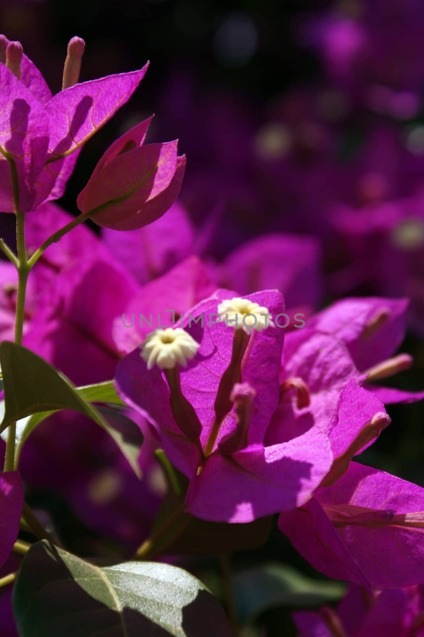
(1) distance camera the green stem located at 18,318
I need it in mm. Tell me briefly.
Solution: 137 millimetres from the camera.
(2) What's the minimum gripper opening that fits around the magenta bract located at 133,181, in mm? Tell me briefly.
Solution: Just about 11 millimetres.
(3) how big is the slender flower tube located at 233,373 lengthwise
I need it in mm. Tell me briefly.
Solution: Roughly 21 millimetres.
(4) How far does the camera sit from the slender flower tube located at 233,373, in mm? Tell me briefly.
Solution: Its depth is about 142 millimetres.
